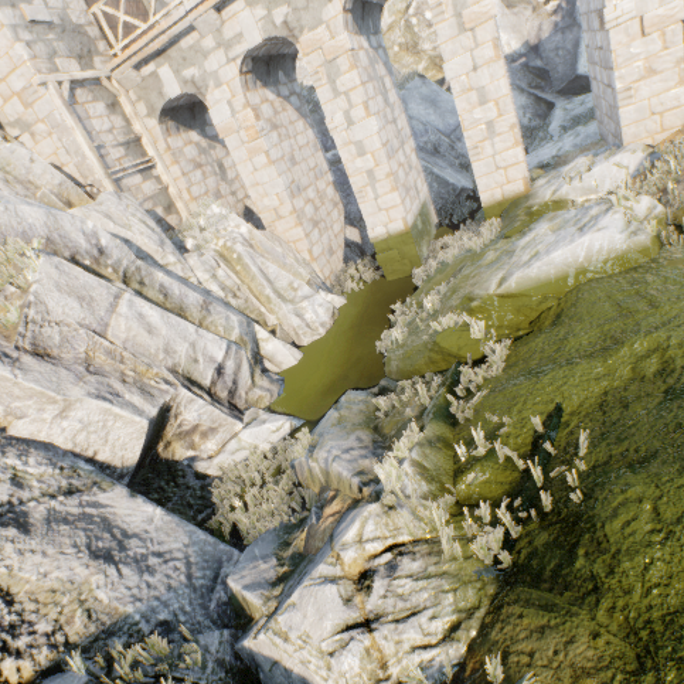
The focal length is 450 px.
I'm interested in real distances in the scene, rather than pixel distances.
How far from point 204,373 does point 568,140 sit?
12449 millimetres

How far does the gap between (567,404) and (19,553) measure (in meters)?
6.89

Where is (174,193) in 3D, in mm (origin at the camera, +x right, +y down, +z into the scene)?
(-5170, -4571, 13644)

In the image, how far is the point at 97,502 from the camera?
6.24m

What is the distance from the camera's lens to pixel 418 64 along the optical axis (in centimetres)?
2274

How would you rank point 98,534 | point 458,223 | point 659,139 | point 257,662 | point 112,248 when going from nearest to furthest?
1. point 257,662
2. point 98,534
3. point 112,248
4. point 659,139
5. point 458,223

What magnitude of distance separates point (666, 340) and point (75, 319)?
28.0 ft

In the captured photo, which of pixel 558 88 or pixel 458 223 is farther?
pixel 558 88

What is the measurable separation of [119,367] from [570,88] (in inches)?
837

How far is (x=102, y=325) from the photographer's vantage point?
775 cm

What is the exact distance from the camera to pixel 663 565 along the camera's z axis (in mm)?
3632

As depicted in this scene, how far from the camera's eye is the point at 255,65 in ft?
40.2

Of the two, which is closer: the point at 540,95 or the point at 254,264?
the point at 254,264

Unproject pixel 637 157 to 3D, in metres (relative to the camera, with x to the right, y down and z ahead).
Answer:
(6.07, -3.80, 9.89)

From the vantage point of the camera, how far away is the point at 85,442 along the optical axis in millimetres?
6831

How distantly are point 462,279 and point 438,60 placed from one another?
1899 cm

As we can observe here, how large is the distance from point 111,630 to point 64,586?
0.78 metres

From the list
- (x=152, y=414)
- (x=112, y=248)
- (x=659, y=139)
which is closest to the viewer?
(x=152, y=414)

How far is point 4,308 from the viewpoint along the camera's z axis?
6.98 metres

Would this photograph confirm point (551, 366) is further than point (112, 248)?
No

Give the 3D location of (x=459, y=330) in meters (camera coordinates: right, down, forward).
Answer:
(1.86, -0.18, 7.44)

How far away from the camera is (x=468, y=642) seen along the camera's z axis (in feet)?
13.4

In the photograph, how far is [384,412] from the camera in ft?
25.3
